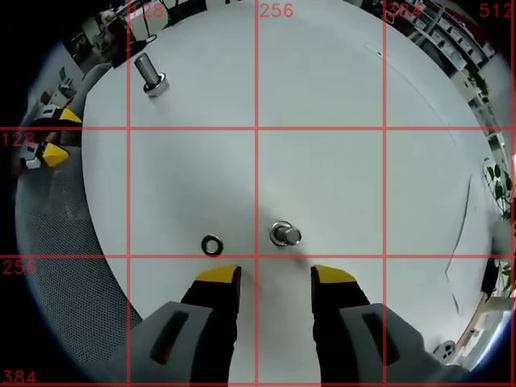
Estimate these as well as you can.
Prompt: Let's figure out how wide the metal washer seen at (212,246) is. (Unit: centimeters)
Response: 2.0 cm

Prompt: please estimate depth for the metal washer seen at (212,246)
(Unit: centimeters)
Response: 13.6 cm

